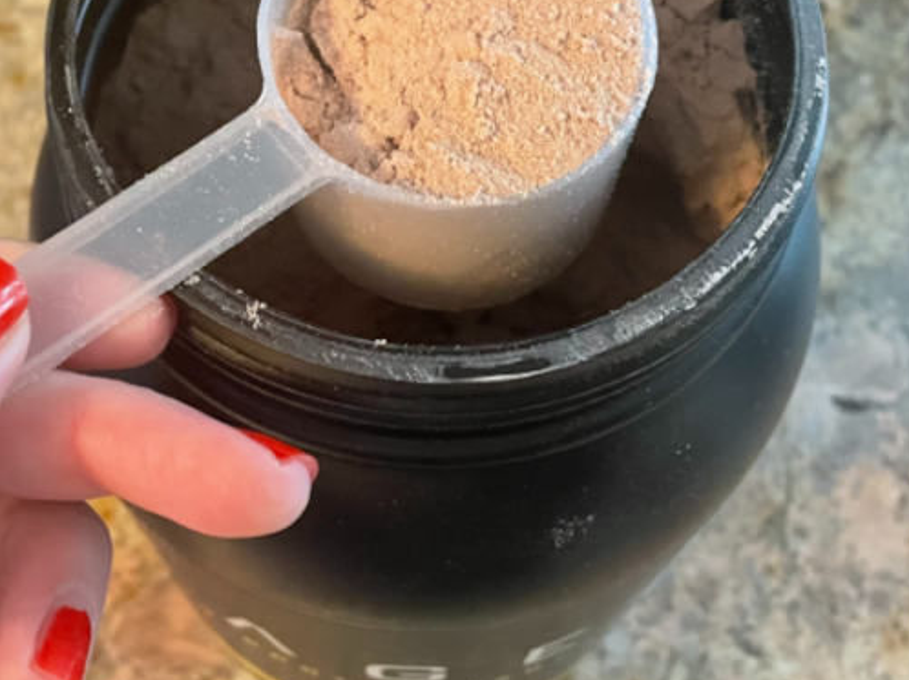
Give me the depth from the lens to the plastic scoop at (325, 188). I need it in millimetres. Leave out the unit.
311

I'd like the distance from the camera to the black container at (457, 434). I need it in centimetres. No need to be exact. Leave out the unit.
29

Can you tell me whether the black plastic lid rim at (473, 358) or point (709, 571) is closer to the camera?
black plastic lid rim at (473, 358)

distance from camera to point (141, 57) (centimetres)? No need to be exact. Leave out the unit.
35

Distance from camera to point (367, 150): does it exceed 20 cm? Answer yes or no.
yes

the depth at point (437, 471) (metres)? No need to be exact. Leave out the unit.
0.29

